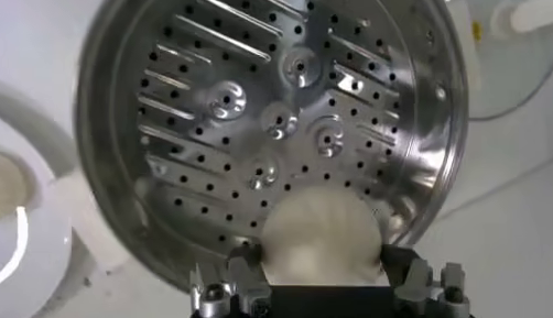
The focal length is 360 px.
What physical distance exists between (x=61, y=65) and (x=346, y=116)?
0.324m

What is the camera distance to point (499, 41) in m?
0.513

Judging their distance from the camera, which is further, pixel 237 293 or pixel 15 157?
pixel 15 157

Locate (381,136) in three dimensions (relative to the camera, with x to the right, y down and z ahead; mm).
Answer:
(106, -22, 356)

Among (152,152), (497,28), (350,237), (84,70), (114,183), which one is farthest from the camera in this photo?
(497,28)

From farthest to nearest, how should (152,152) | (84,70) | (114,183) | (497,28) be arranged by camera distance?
(497,28) → (152,152) → (114,183) → (84,70)

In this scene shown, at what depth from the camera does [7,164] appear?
0.424 metres

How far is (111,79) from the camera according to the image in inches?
11.62

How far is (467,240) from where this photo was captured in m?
0.500

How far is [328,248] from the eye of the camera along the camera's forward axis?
0.694 feet

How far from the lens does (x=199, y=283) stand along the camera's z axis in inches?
6.21

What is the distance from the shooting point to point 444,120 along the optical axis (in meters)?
0.308

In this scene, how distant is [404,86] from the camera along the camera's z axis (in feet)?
1.138

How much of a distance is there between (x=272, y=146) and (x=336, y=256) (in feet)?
0.501

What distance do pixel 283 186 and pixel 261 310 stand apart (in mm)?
212

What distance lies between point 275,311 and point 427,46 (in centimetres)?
26.5

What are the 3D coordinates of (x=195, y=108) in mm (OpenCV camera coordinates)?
(-70, -44, 321)

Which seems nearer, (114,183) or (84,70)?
(84,70)

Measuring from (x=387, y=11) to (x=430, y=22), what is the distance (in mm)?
53

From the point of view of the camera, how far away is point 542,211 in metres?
0.490

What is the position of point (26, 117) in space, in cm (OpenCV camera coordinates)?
(-28.1, -4.7, 43.0)

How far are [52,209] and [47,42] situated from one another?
19.0cm

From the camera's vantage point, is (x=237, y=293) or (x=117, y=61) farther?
(x=117, y=61)
